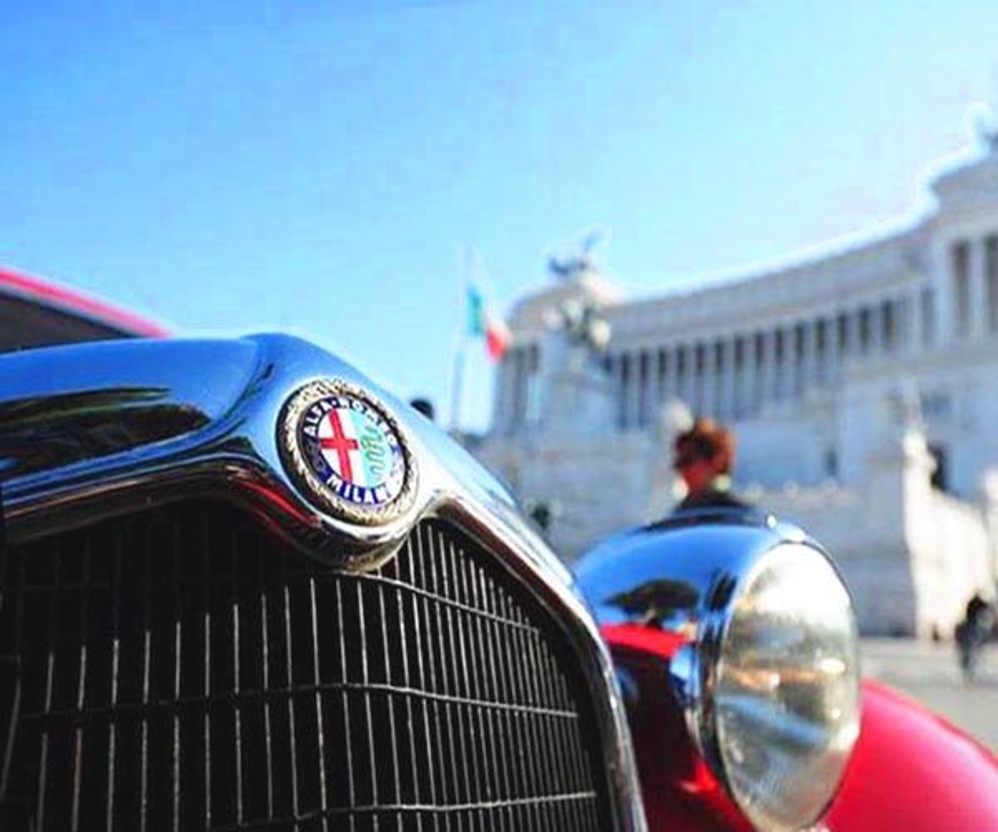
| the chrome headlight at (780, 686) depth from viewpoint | 1.31 m |
